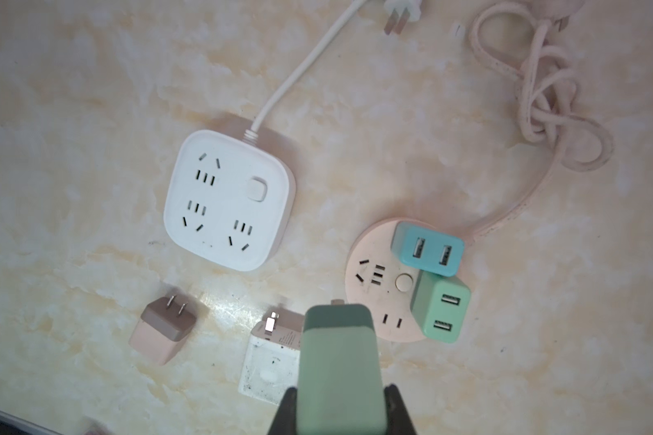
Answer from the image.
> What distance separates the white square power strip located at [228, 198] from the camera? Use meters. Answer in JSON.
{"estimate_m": 0.229}
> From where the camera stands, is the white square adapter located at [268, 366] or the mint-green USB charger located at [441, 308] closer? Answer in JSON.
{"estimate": "mint-green USB charger"}
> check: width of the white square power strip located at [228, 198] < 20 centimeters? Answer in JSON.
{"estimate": true}
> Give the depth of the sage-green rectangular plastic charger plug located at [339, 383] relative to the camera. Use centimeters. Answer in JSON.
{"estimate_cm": 8.1}
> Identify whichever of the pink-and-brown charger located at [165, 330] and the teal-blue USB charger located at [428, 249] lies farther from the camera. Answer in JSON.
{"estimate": "pink-and-brown charger"}
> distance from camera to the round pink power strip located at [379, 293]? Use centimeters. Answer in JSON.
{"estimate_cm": 23.5}
